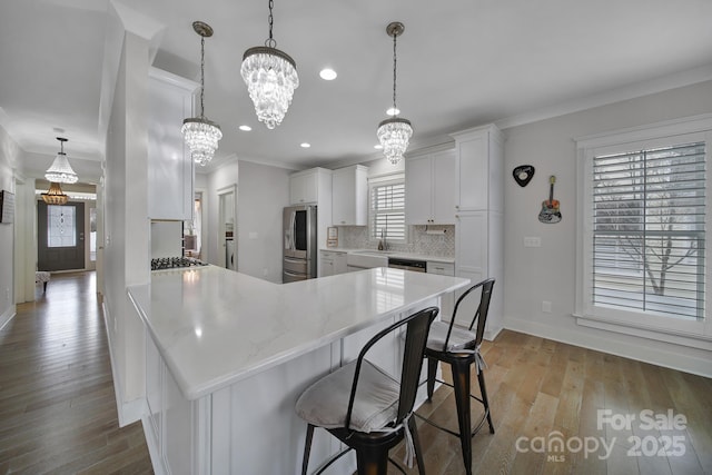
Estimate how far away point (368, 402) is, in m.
1.023
